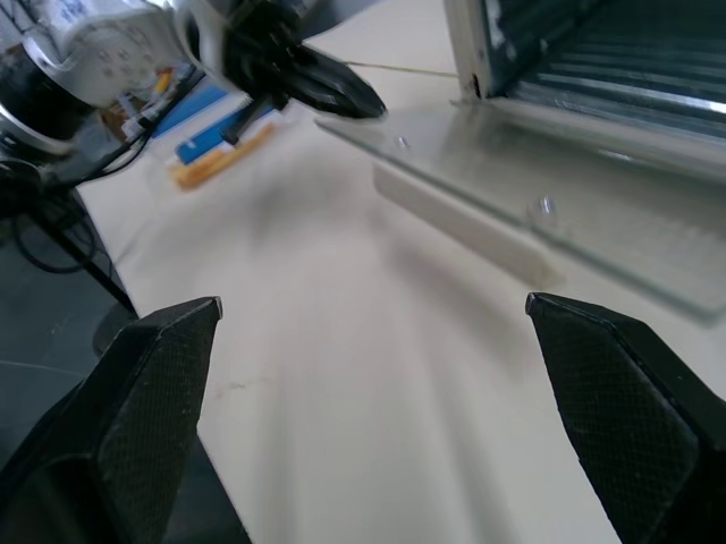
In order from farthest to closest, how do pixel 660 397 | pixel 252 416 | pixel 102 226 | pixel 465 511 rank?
pixel 102 226 → pixel 252 416 → pixel 465 511 → pixel 660 397

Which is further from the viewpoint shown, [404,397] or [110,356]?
[404,397]

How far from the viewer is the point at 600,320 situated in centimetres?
7.6

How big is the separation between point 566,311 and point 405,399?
14.8 centimetres

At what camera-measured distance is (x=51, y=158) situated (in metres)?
0.337

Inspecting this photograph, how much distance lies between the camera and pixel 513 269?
0.836ft

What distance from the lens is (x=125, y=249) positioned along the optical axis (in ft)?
1.461

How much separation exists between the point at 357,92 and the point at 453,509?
23.6 cm

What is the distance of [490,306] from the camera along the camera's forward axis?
24.2 cm

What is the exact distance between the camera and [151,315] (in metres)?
0.082

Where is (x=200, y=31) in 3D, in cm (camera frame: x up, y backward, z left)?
(15.3, -28.3, 9.8)

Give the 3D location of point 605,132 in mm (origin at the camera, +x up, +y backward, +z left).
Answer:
(81, -258, -147)

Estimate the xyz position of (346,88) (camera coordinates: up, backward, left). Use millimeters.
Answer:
(113, -278, 4)

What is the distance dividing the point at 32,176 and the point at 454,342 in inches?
13.19

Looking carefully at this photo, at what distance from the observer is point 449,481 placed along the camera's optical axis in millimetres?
186

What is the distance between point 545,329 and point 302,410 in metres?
0.171

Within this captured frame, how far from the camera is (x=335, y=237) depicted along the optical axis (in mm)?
333

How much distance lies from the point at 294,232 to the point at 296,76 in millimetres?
120

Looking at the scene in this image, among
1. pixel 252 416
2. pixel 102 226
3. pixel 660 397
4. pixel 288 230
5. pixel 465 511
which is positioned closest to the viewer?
pixel 660 397

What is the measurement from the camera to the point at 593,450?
0.075 metres

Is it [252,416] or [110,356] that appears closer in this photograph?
[110,356]

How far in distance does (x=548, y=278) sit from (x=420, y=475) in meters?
0.124
